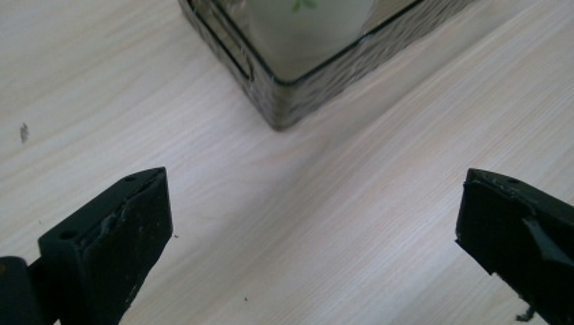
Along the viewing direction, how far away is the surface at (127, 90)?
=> 0.240 meters
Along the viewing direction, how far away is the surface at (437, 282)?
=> 0.215 meters
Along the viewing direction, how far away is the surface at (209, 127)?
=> 0.235 meters
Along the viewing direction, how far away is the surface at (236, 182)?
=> 0.225 meters
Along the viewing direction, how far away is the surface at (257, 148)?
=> 0.233 meters
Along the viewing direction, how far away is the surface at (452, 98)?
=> 0.254 meters
